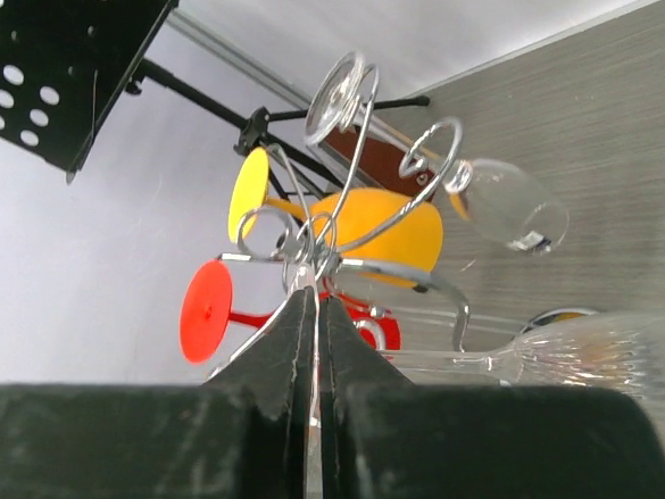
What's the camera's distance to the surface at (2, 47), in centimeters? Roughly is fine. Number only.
55
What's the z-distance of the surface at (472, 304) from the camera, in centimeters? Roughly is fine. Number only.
61
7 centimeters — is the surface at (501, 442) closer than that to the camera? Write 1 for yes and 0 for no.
1
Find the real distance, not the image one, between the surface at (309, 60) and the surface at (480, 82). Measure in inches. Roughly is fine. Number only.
13
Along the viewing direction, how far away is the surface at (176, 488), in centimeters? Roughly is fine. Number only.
3
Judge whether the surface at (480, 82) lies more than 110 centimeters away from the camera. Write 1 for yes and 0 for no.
0
